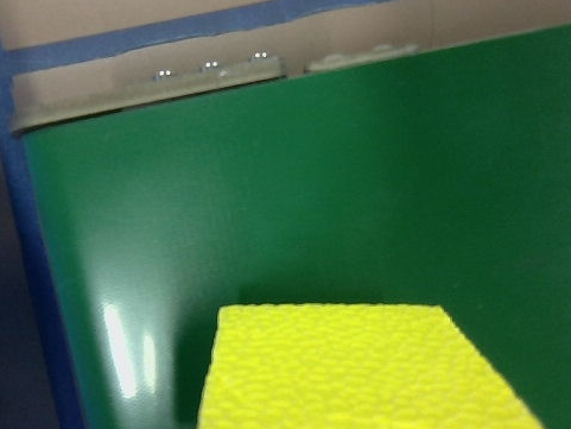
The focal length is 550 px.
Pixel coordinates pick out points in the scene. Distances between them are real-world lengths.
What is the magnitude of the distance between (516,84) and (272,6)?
0.357 ft

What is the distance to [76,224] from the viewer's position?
157mm

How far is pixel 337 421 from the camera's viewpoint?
0.104m

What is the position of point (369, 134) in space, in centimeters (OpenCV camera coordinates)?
(2.4, -2.3, 15.9)

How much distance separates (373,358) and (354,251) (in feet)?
0.133

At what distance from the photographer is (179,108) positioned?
156 mm

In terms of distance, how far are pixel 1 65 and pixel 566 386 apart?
237mm

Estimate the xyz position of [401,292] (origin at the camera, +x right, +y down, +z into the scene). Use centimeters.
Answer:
(3.4, 2.3, 16.0)

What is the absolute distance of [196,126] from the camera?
15.6cm

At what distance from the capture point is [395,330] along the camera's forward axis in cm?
13.9

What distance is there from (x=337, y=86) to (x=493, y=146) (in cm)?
4.9

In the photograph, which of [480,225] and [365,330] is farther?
[480,225]

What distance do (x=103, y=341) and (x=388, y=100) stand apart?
10.7 cm

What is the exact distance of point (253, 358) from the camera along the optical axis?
0.411 ft

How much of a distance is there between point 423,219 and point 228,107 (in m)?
0.065

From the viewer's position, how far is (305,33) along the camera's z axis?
22.7 centimetres

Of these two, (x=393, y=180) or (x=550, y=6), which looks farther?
(x=550, y=6)

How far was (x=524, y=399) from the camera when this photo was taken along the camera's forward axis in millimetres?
162

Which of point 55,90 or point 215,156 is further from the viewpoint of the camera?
point 55,90

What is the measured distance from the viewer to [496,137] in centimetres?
16.1

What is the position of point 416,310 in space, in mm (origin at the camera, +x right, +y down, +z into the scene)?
(36, 26, 150)

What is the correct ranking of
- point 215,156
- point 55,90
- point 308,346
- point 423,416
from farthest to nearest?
point 55,90
point 215,156
point 308,346
point 423,416

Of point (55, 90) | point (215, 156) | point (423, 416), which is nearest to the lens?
point (423, 416)
